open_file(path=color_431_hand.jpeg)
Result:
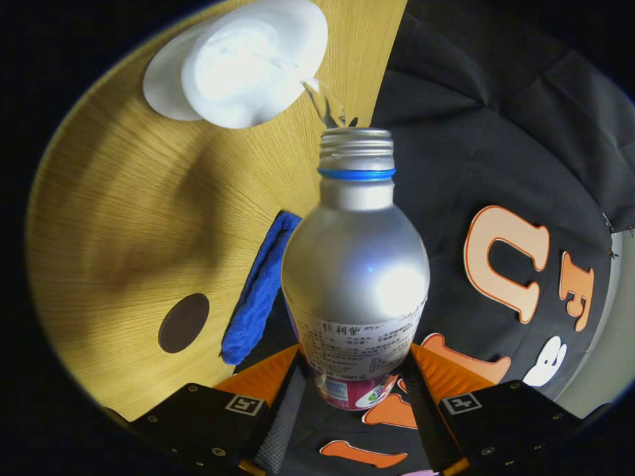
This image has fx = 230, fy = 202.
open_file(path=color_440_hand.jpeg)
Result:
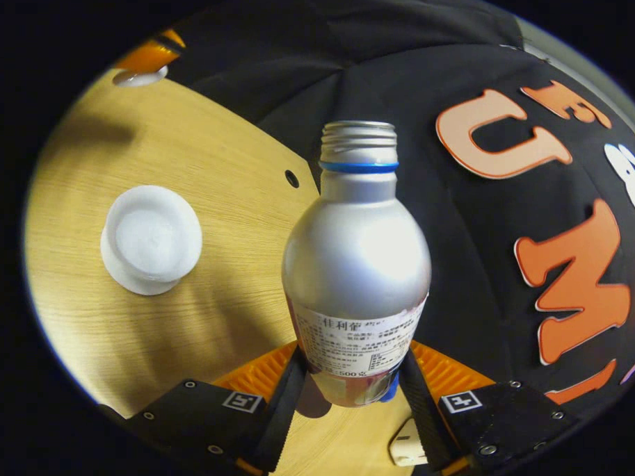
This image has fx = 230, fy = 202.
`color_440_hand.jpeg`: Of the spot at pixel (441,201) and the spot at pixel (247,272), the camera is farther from the spot at pixel (441,201).
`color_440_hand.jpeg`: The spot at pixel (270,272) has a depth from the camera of 35.0 cm.
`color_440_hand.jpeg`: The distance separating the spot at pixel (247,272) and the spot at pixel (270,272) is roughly 4.8 cm.
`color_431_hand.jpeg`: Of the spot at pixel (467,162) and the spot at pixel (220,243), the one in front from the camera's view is the spot at pixel (220,243).
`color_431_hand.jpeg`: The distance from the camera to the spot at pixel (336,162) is 7.3 cm.
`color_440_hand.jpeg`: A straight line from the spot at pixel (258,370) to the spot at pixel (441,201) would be 47.8 cm long.
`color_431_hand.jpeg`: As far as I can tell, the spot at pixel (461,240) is 45.1 cm from the camera.
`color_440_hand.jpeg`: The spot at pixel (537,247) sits 28.3 cm from the camera.
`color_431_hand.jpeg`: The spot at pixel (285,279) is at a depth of 8.6 cm.
